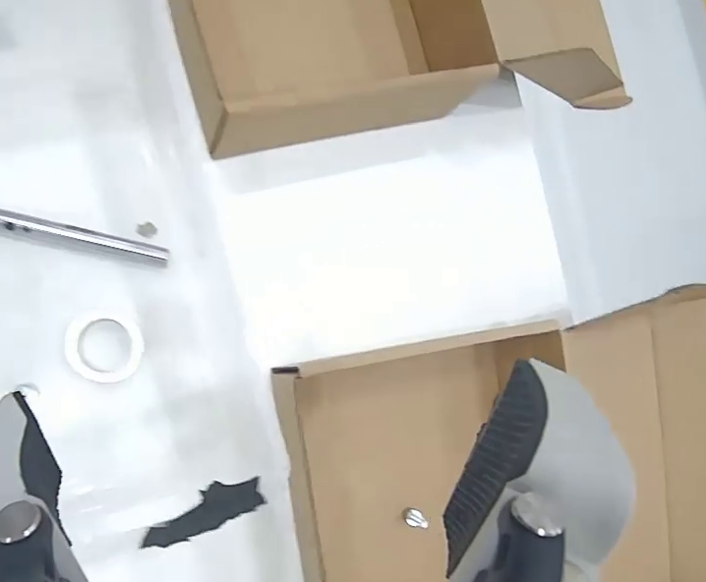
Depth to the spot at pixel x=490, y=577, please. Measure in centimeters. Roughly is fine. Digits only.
7
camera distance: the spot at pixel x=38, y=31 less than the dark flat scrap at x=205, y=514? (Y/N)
N.
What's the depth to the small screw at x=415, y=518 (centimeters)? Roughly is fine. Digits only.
38
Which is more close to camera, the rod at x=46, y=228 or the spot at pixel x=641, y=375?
rod at x=46, y=228
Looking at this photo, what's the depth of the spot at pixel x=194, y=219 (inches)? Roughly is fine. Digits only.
13
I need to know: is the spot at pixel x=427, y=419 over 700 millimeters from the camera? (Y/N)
N.
